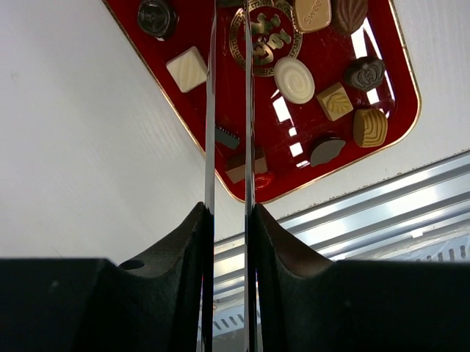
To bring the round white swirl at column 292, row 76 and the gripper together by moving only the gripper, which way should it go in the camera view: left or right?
Right.
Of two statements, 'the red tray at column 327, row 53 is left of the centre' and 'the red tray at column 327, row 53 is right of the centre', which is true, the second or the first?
The second.
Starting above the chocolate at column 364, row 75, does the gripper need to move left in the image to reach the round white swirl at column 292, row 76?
Yes.
